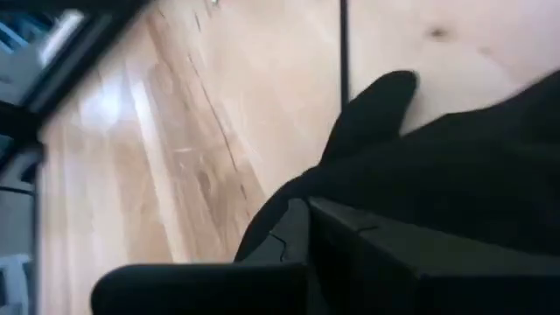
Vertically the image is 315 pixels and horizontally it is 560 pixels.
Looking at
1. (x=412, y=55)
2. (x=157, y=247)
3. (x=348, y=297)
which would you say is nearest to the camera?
(x=348, y=297)

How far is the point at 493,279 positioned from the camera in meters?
0.035

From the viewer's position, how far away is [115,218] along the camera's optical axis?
249mm

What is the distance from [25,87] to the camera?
40.1 centimetres

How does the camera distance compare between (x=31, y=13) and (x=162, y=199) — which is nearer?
(x=162, y=199)

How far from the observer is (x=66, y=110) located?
361 millimetres

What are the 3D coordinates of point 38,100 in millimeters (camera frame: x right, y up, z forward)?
(-328, 80, 377)

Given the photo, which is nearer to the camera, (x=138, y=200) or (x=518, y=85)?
(x=518, y=85)

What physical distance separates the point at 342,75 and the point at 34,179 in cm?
40.5

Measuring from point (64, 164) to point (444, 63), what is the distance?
387 millimetres

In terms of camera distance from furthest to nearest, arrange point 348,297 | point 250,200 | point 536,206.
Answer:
point 250,200 → point 536,206 → point 348,297

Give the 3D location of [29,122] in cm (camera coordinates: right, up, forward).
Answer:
(-33.5, 5.0, 37.3)

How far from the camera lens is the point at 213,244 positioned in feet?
0.611

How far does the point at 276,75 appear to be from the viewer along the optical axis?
0.641 feet

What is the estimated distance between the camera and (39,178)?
350mm

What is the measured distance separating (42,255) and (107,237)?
116 millimetres

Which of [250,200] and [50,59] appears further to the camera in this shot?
[50,59]

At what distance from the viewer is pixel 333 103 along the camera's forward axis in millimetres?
167

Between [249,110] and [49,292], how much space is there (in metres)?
0.270

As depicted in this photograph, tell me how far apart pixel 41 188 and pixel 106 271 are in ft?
0.614

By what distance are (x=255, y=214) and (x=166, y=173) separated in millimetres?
96

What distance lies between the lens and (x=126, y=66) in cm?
30.9

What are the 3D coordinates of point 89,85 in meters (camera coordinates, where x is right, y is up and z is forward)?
(-0.236, 0.091, 0.345)
